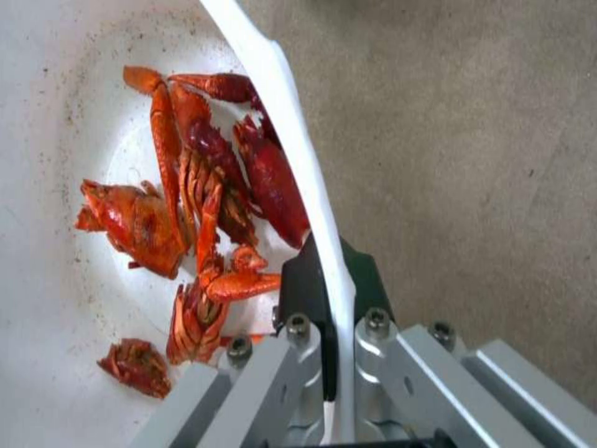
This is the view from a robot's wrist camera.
From this vantage point, how far off is the spot at column 420, row 156?

65.3cm

Length of the straight line joining the spot at column 560, row 183 and the spot at column 475, row 129?

16.3cm

Which one is farther, camera-wise: the spot at column 560, row 183 or the spot at column 367, row 98?

the spot at column 367, row 98

